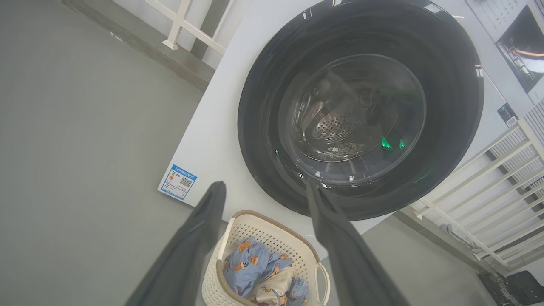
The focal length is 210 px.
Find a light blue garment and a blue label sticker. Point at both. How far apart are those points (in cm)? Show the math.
Light blue garment: at (246, 262), depth ~ 51.7 cm
Blue label sticker: at (180, 179), depth ~ 56.1 cm
Offset across the image ~ 27.4 cm
Depth offset = 56.1 - 51.7 = 4.4 cm
Total distance = sqrt(offset across the image**2 + depth offset**2) = sqrt(27.4**2 + 4.4**2) = 27.8 cm
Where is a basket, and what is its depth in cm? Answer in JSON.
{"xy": [250, 224], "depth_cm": 60.0}
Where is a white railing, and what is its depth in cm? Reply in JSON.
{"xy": [178, 16], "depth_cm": 110.2}
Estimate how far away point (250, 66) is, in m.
0.39
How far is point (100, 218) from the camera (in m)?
0.47
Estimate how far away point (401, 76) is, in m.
0.40
